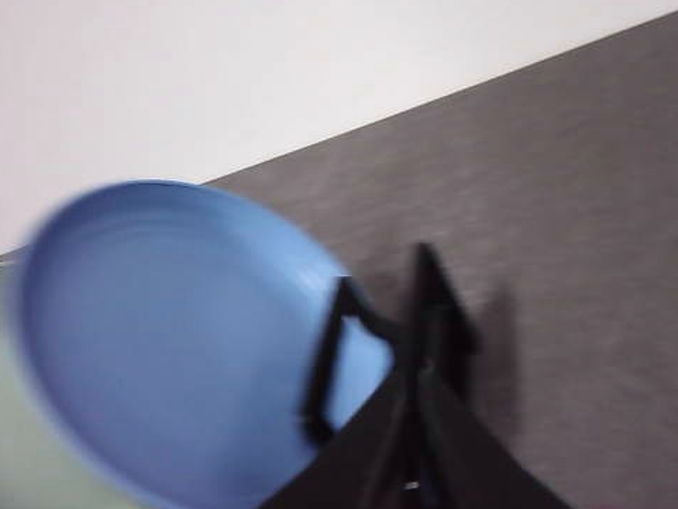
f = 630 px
Compute the distance from the fingertips to the green plate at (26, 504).
=> 31.6 centimeters
